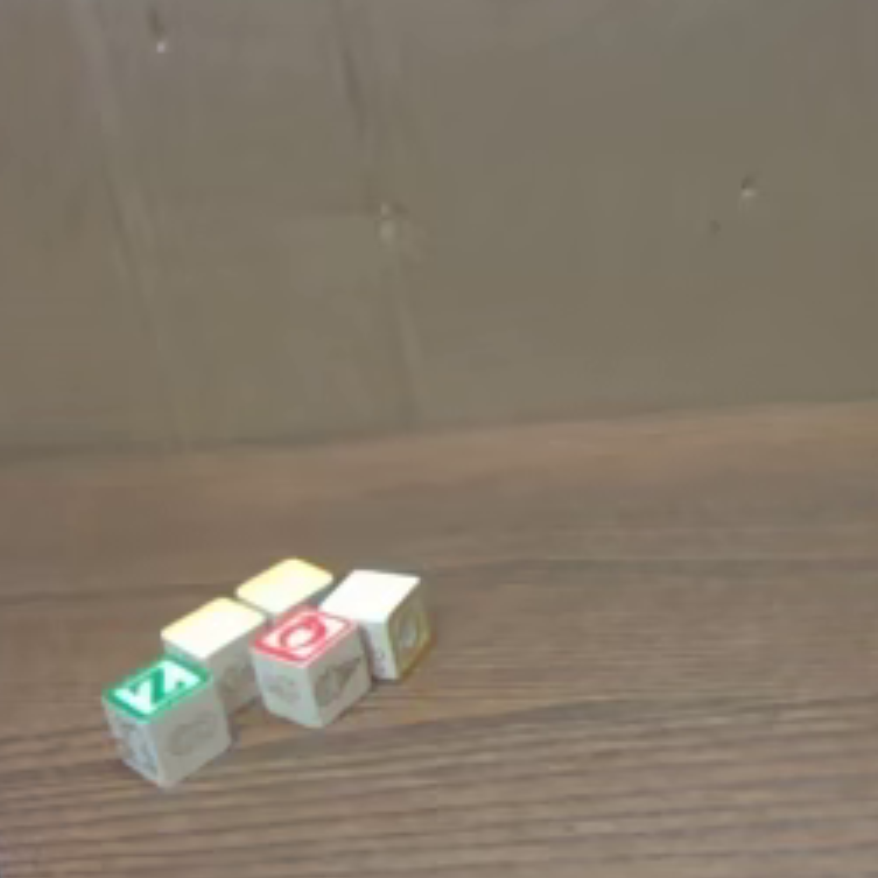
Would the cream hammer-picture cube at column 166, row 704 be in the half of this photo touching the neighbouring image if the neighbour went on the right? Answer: no
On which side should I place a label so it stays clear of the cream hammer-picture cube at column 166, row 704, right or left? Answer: right
